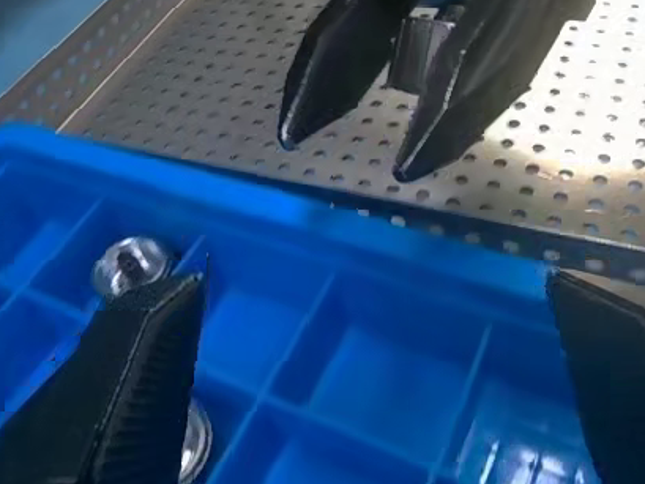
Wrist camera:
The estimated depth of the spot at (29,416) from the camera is 6.5 cm.
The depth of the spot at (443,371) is 20.8 cm.
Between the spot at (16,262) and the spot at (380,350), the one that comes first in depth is the spot at (380,350).
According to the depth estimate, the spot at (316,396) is 21.2 cm from the camera.
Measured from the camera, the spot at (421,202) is 29.3 cm away.
